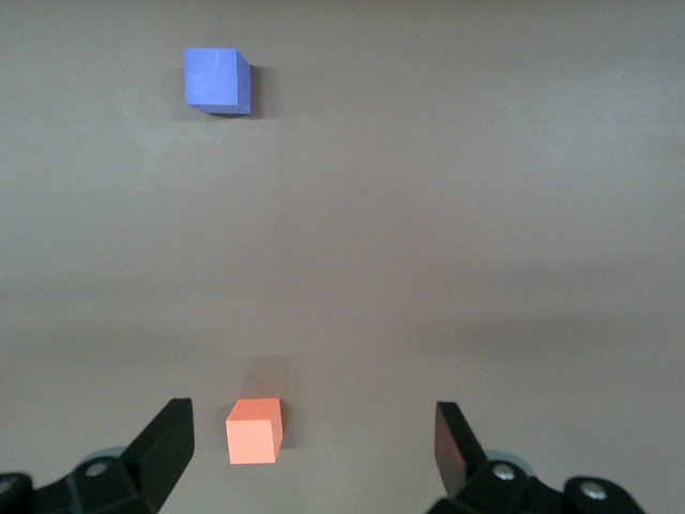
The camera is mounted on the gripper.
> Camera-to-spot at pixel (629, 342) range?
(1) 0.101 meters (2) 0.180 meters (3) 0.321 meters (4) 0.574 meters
(4)
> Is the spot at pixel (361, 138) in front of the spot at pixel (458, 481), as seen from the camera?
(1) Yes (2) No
(2)
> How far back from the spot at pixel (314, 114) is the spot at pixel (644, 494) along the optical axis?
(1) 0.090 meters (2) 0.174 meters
(1)
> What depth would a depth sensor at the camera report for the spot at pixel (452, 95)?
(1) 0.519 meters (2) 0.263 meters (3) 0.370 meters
(1)
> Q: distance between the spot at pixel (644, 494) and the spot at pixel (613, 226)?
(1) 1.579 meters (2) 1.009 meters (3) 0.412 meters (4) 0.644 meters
(3)
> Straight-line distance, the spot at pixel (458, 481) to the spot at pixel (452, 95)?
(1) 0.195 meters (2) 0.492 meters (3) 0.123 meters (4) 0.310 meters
(2)
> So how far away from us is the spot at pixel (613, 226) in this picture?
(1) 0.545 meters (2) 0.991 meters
(1)
